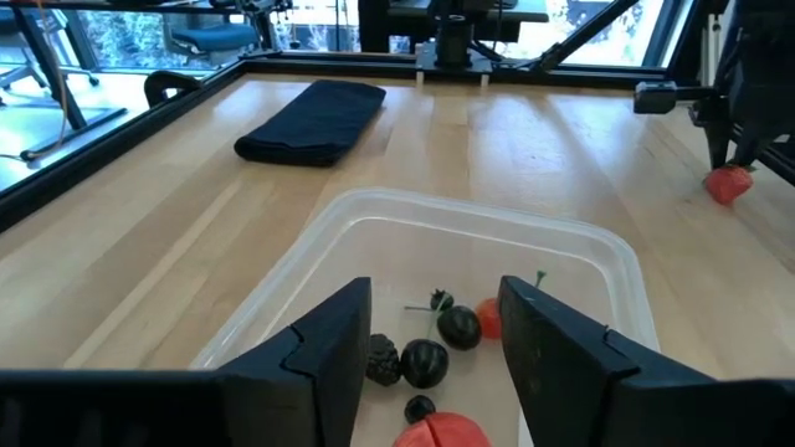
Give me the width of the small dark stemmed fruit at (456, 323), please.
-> 0.023 metres
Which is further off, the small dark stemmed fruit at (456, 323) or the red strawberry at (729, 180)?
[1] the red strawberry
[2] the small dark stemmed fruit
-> 1
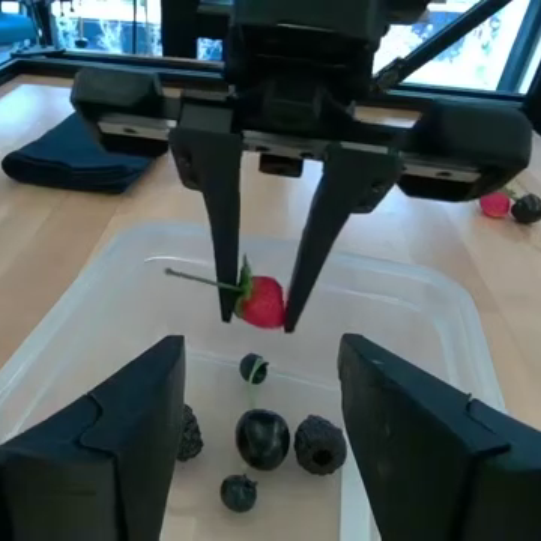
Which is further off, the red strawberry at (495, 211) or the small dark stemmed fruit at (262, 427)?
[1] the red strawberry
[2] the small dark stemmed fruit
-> 1
